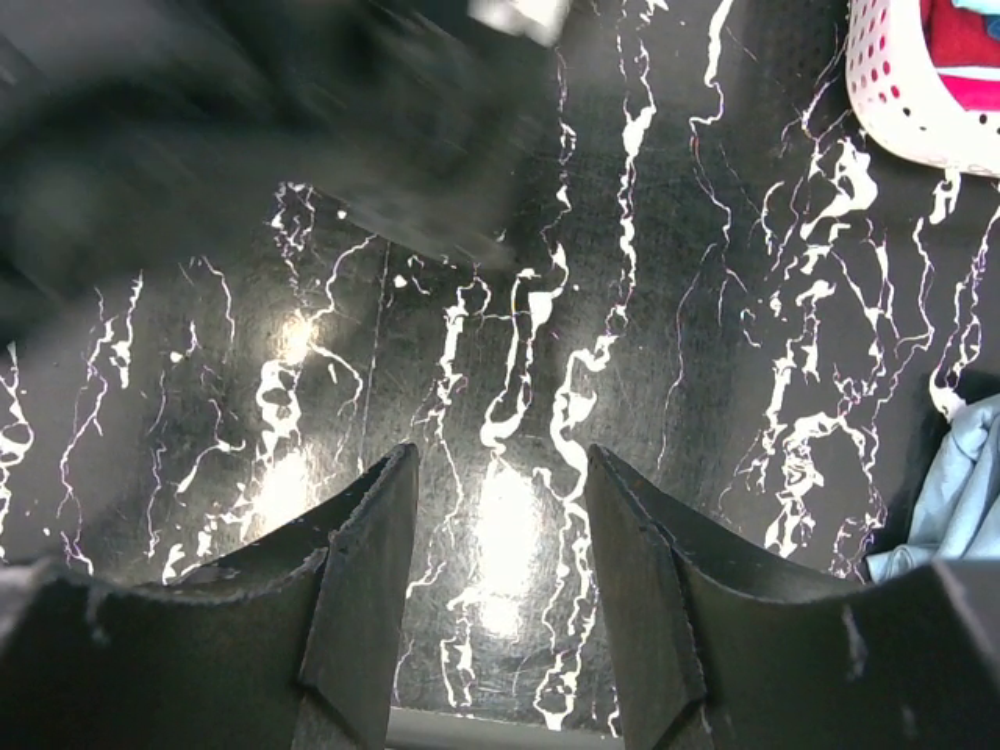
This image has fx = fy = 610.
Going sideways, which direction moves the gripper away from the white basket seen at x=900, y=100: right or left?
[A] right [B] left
[B] left
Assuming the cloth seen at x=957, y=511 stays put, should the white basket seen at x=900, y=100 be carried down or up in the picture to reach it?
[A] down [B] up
[A] down
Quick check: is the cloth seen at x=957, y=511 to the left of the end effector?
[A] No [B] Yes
[A] No
